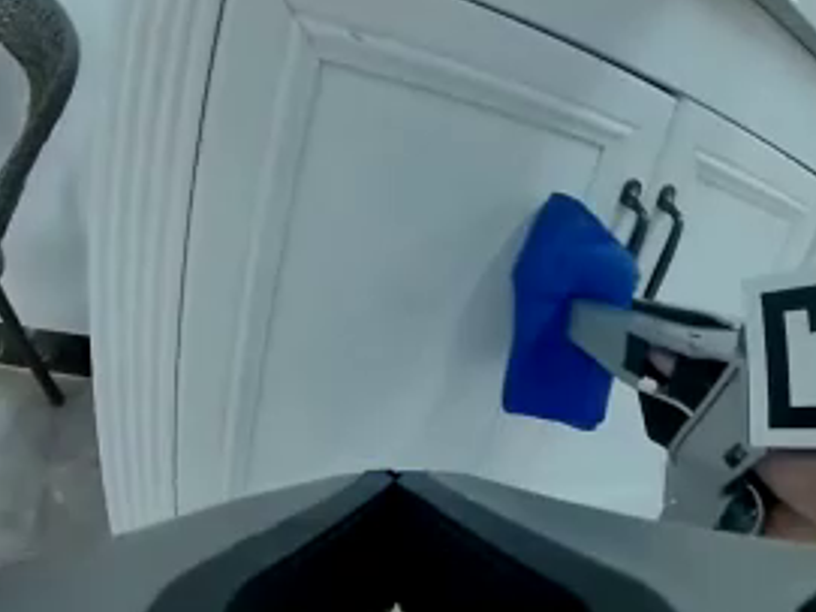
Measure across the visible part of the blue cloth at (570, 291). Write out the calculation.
True size ≈ 13.5 cm
Edge pixels: (541, 416), (589, 214)
Size in the image = √((589 − 541)² + (416 − 214)²) = 208 px
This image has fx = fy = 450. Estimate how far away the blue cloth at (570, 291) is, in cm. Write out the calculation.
Depth = focal length × true size / size in the image = 450 × 13.5 / 208 = 29.2 cm
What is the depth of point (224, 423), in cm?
28.2
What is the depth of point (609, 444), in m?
0.430
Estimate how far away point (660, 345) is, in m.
0.205
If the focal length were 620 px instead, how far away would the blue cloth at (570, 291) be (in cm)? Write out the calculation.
Depth = focal length × true size / size in the image = 620 × 13.5 / 208 = 40.2 cm
